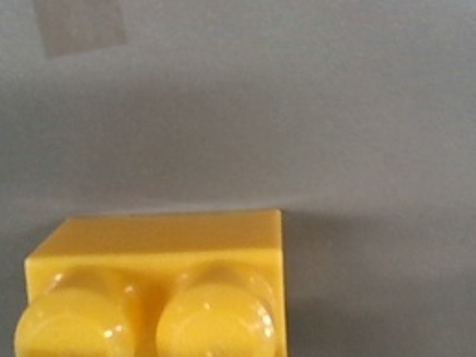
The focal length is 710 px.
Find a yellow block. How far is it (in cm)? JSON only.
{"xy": [177, 297], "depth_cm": 15.7}
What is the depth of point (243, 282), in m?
0.161
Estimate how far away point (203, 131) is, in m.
0.203
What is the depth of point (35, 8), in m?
0.199
